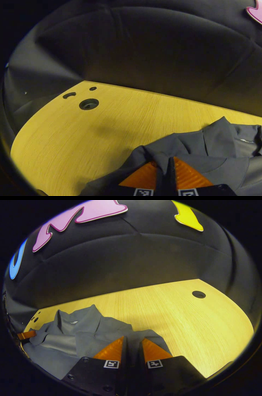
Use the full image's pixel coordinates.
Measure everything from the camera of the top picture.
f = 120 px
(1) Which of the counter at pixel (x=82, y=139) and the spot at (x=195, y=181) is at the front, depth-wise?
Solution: the spot at (x=195, y=181)
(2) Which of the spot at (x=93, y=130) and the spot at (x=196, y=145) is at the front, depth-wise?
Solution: the spot at (x=196, y=145)
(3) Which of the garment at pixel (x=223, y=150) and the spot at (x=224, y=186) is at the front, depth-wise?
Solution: the spot at (x=224, y=186)
